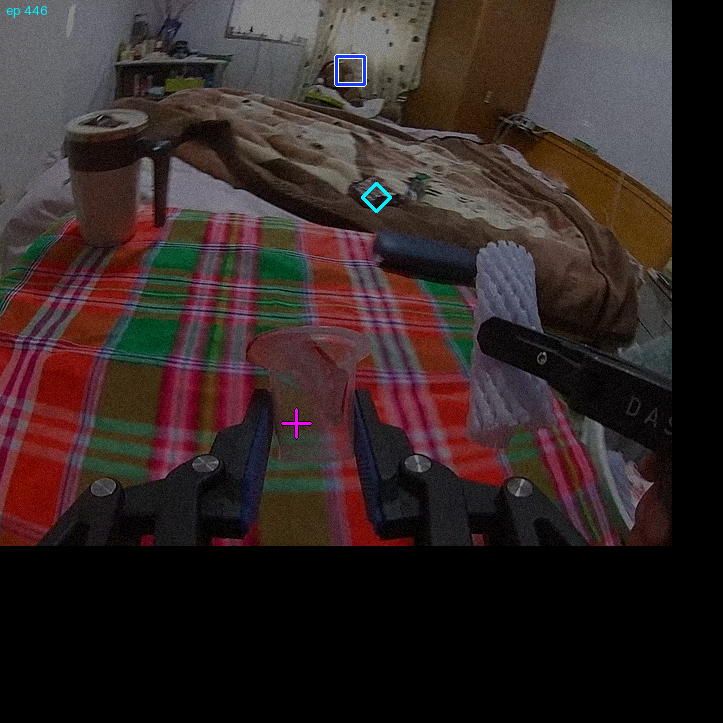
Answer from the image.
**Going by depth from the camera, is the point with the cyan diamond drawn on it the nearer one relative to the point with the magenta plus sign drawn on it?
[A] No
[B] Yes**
A

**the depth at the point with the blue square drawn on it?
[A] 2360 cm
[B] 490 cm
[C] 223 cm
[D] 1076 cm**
C

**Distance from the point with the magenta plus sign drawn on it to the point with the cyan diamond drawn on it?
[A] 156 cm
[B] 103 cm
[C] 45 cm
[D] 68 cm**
D

